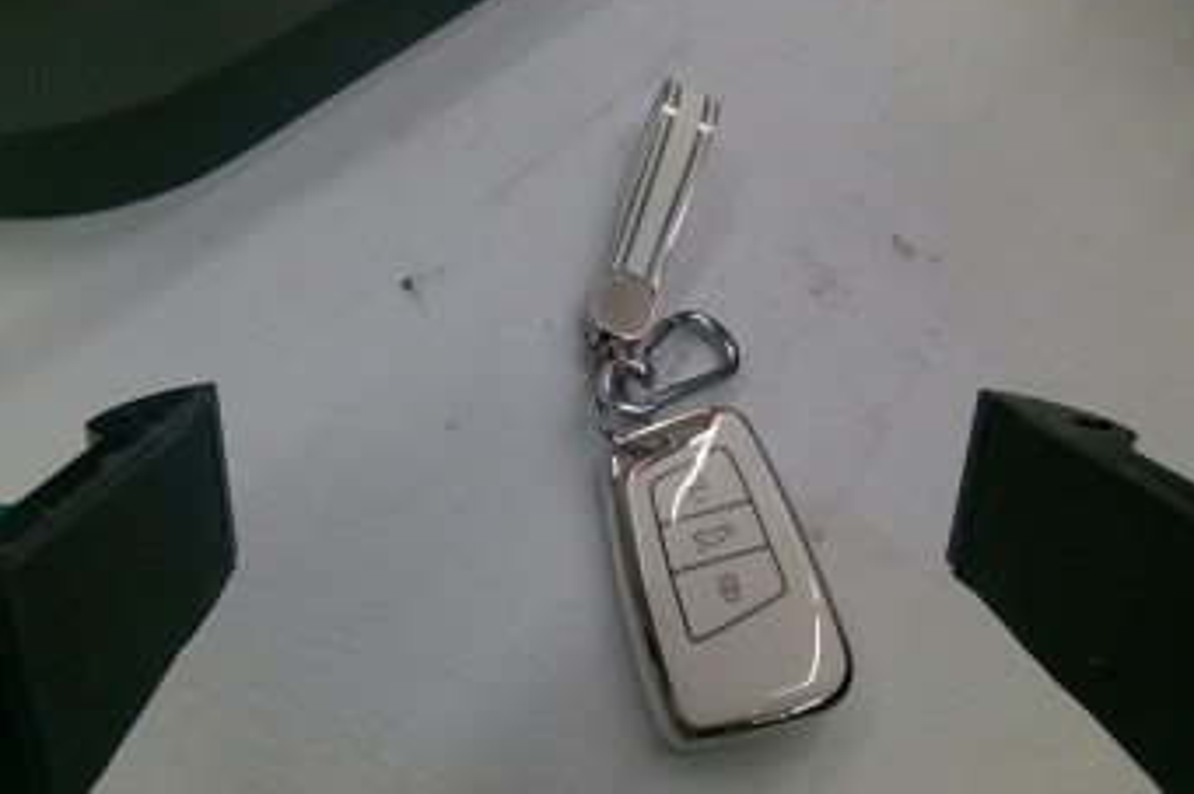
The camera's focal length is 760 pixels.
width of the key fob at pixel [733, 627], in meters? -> Around 0.041 meters across.
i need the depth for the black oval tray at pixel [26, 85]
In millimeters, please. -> About 234 millimeters from the camera.
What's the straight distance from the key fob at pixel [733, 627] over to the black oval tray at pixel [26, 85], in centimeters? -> They're about 25.4 centimeters apart.
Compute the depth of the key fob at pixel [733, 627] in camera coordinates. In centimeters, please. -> Approximately 15.2 centimeters.
